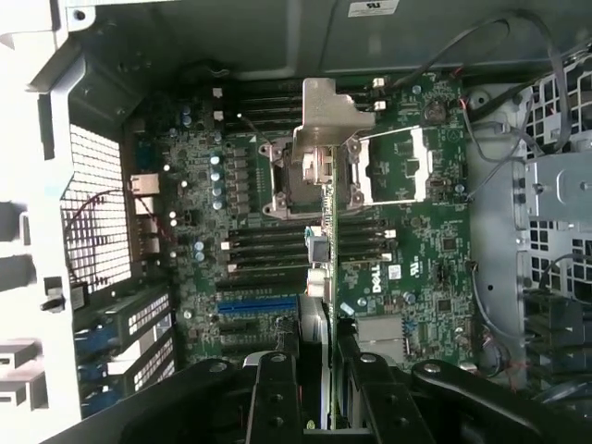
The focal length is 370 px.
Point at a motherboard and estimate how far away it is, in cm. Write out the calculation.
Position in the image: (241, 208)
Endpoints: (170, 231), (467, 218)
Size in the image = √((467 - 170)² + (231 - 218)²) = 297 px
True size ≈ 27.9 cm
Distance from the camera = focal length · true size / size in the image = 370 · 27.9 / 297 = 34.8 cm
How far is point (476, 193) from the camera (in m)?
0.36
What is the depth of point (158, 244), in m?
0.33
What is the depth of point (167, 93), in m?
0.33
